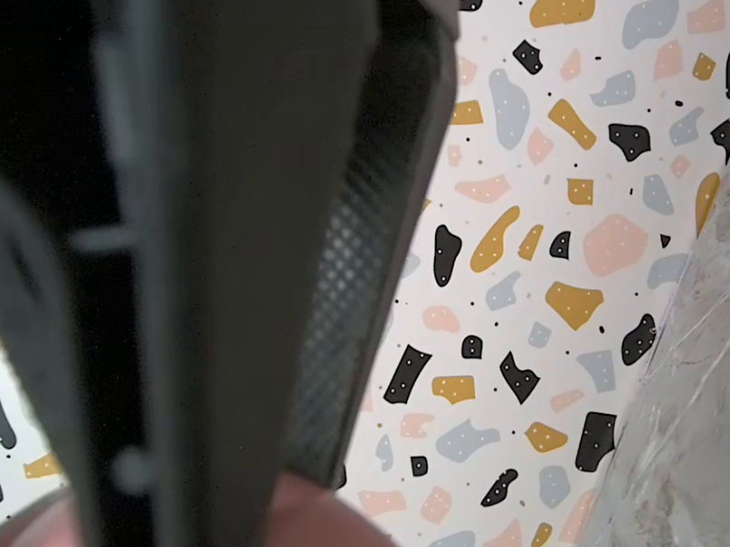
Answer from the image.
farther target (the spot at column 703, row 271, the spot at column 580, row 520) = the spot at column 580, row 520
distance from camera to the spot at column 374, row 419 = 55.7 centimetres
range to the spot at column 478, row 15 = 53.6 centimetres
